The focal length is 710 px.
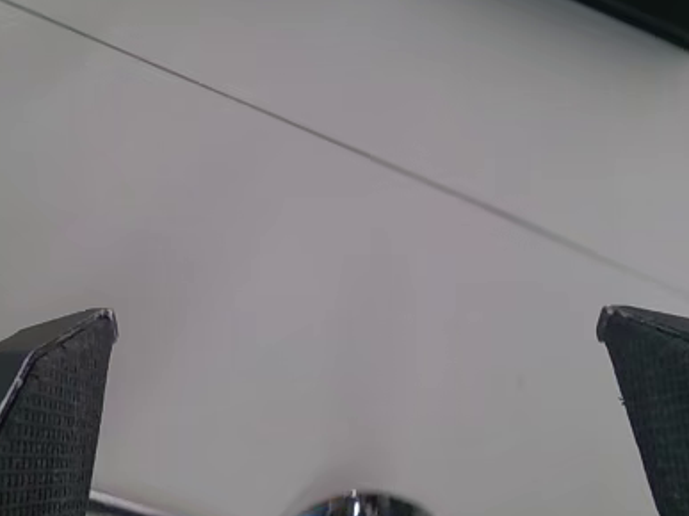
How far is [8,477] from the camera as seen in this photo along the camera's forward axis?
6.2 centimetres

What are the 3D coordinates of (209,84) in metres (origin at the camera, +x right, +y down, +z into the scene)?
(-0.063, -0.081, 0.324)

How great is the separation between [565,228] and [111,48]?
22.6 cm

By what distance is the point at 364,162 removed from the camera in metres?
0.321

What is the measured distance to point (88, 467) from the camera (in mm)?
86

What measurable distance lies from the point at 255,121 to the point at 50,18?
11.2cm

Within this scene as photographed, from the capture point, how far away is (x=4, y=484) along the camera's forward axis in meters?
0.061

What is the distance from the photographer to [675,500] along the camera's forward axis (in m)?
0.089

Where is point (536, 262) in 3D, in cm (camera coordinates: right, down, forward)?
(8.1, 0.2, 31.3)

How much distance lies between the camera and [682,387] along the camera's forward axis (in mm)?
88

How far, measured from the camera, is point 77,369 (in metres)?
0.084

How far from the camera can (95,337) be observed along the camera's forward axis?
92mm

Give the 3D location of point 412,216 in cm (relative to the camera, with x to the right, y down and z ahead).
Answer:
(2.8, -1.8, 30.7)

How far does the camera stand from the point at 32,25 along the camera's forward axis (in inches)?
12.25
